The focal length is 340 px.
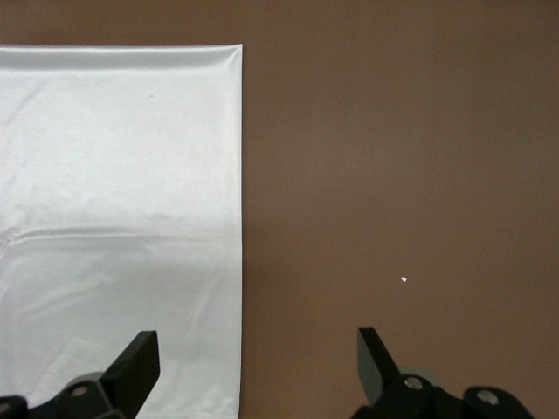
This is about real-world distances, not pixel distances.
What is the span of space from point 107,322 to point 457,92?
74.9 centimetres

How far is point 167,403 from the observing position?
2.057ft

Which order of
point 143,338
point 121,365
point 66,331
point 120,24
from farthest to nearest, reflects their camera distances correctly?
1. point 66,331
2. point 120,24
3. point 143,338
4. point 121,365

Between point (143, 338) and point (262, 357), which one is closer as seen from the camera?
point (143, 338)

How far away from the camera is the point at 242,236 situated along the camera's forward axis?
23.76 inches

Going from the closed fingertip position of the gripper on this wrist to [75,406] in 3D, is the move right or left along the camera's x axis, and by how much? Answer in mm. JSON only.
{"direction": "left", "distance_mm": 48}

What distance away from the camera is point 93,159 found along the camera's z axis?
59.4 centimetres

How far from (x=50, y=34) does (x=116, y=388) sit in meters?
0.685

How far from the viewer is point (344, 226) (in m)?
0.602

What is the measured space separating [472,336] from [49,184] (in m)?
0.812

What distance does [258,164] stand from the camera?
595 mm

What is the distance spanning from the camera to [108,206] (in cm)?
60.0

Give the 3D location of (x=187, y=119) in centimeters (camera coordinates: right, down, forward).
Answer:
(-16.5, -16.0, 58.9)

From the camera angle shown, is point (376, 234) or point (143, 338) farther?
point (376, 234)

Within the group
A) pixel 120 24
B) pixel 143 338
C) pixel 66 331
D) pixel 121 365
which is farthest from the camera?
pixel 66 331

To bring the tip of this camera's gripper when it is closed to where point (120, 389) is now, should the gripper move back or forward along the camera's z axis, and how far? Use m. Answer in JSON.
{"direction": "back", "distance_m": 0.048}

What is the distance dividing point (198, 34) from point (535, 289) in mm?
752

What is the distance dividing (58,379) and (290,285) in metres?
0.469

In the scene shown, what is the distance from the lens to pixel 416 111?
587mm

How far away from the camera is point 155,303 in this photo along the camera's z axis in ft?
2.010

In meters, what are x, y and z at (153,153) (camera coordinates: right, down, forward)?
(-0.226, -0.102, 0.593)

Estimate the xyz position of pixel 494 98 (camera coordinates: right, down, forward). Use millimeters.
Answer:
(372, -197, 584)

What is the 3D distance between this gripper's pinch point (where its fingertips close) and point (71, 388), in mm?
81

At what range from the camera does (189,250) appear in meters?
0.605

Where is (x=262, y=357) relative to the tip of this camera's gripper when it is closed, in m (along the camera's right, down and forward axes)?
(-0.024, 0.210, 0.456)

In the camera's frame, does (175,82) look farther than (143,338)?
Yes

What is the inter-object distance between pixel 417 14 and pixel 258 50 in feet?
0.919
